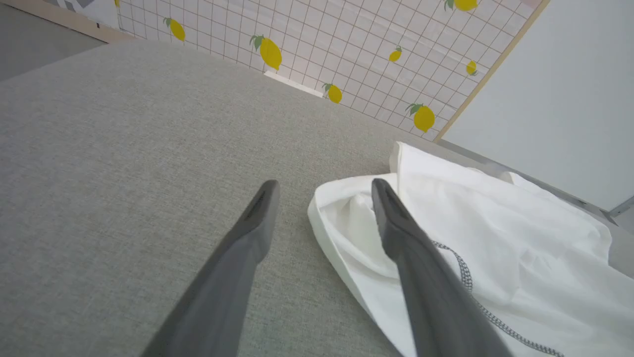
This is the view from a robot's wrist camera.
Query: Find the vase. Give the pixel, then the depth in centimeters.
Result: I can't tell, because I don't see any vase.
Query: Give a pixel on the garment, and its distance along the optical axis in centimeters.
Result: (x=495, y=223), 22.0 cm
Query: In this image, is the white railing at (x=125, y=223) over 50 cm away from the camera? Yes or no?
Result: I don't see a white railing.
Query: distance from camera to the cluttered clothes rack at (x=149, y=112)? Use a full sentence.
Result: I don't see a cluttered clothes rack.
